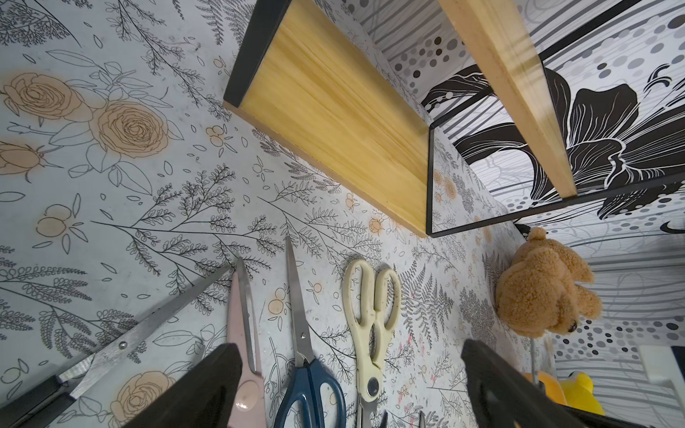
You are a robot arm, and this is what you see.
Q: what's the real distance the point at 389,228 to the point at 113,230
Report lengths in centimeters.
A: 25.8 cm
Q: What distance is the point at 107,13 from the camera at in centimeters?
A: 17.0 cm
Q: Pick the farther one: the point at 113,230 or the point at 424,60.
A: The point at 424,60
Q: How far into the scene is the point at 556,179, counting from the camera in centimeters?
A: 21.0 cm
